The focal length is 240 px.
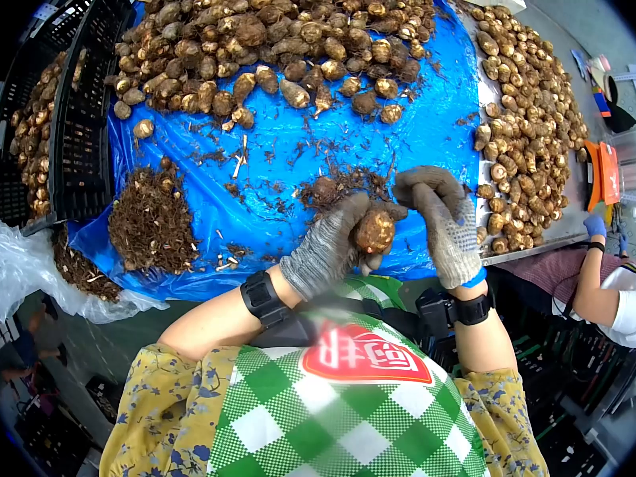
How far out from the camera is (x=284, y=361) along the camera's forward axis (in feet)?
0.606

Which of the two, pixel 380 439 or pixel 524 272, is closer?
pixel 380 439

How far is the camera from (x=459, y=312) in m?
0.244

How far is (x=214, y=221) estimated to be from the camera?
438 mm

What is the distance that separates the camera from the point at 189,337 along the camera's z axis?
228mm

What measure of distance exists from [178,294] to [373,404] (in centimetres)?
40.3

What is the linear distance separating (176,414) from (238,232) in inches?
13.38

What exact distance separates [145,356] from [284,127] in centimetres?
42.1

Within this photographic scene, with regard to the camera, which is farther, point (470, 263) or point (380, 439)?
point (470, 263)

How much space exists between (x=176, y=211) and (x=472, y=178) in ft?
2.034

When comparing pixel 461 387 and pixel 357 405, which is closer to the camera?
pixel 357 405

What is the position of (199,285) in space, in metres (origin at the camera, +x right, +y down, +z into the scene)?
(-0.231, 0.090, 0.428)

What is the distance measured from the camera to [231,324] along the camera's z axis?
0.777 ft

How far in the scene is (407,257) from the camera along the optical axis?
1.445ft

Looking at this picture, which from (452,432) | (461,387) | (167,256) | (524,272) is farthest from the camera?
(524,272)

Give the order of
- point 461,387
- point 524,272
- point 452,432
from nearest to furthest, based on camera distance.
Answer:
point 452,432 → point 461,387 → point 524,272

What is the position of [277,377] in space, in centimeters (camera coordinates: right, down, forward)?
(-3.3, 11.1, 17.0)

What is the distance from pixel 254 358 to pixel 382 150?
0.407 m

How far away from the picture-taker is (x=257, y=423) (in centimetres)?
13.6

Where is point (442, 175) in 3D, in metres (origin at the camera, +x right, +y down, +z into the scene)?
(0.130, -0.067, 0.226)

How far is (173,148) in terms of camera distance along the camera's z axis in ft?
1.315

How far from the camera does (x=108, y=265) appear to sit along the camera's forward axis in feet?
1.200

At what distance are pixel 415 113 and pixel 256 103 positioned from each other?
0.316 meters
